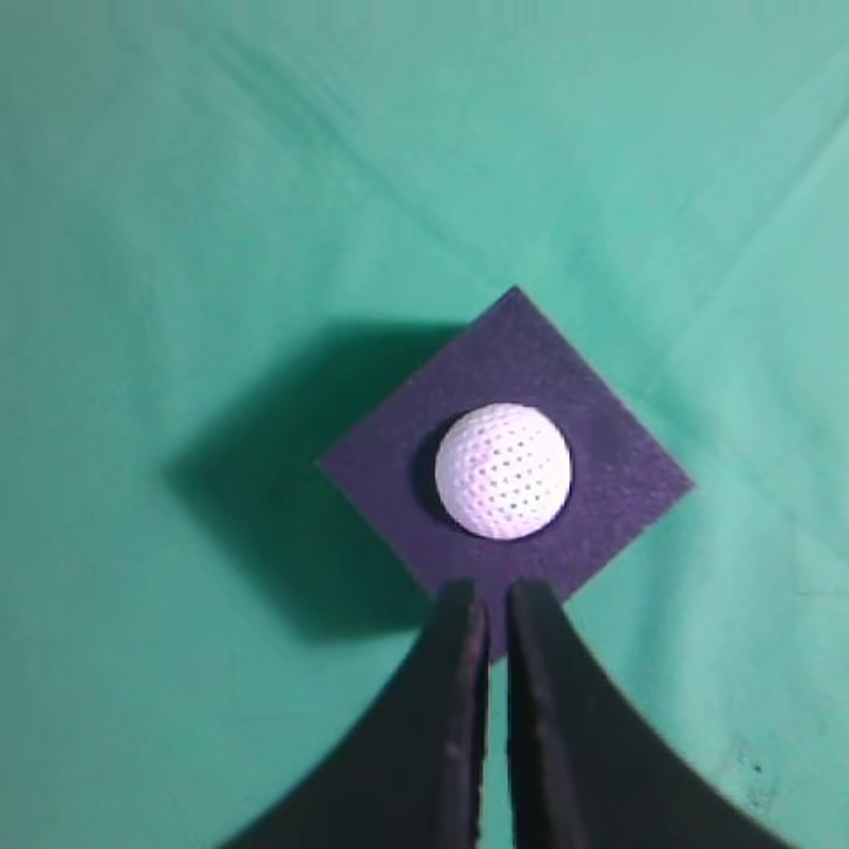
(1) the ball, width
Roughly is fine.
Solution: approximately 41 mm
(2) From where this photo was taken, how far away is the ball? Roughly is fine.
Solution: approximately 256 mm
